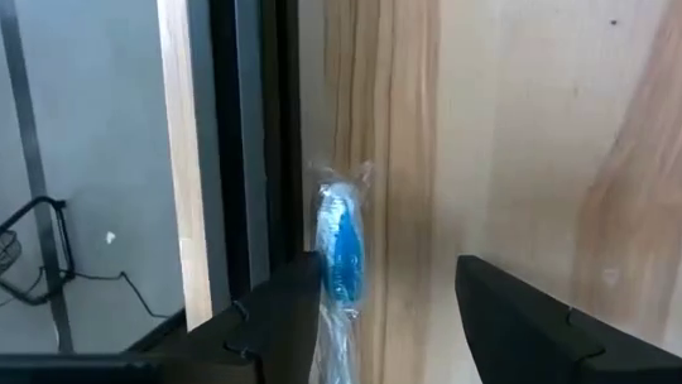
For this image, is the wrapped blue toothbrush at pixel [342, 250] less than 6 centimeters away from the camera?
nope
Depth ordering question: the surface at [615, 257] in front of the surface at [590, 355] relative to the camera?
nope
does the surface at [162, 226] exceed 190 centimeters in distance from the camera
nope
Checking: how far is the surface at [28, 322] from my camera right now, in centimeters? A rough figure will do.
156 centimeters
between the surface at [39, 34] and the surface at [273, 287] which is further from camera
the surface at [39, 34]
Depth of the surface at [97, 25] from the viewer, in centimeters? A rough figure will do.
118 centimeters
